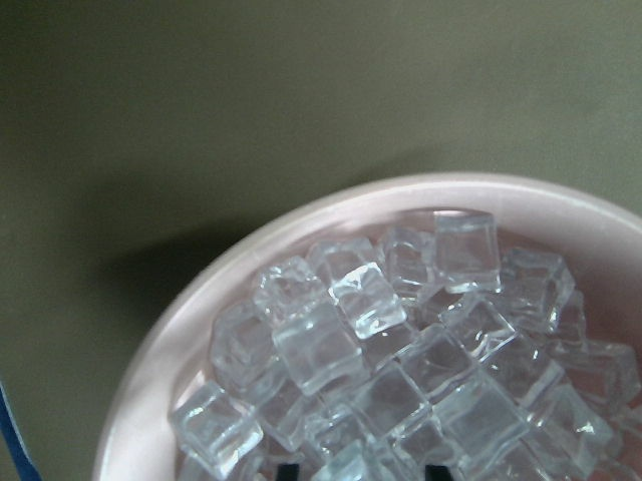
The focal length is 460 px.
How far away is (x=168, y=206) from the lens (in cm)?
21.9

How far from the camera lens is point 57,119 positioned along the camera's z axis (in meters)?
0.22

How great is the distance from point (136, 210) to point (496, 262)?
0.526 feet

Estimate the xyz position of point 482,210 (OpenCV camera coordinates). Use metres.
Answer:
(0.054, -0.009, 0.156)

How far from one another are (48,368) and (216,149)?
13.5 cm

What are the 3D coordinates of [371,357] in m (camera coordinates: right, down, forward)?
(0.018, 0.042, 0.165)

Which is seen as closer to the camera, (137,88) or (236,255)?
(236,255)

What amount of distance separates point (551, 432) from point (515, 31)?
171 mm

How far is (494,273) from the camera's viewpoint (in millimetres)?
165

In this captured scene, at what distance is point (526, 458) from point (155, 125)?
0.676 feet

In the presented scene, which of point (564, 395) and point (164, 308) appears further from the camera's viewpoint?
point (164, 308)

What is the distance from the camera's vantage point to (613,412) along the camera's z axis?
0.556ft

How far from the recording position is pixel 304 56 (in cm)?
21.3

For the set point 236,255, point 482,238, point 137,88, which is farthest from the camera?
point 137,88

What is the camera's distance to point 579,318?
0.18m

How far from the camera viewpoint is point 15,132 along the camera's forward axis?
216 millimetres

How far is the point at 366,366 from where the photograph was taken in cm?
16.5

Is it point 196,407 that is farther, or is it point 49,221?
point 49,221

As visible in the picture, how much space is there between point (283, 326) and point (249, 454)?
5.2cm

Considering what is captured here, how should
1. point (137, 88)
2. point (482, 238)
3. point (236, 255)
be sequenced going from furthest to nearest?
point (137, 88) > point (482, 238) > point (236, 255)

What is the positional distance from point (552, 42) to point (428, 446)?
0.603 feet

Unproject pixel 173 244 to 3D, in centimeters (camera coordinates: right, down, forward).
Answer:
(-7.1, 0.2, 22.1)

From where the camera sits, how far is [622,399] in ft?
0.56
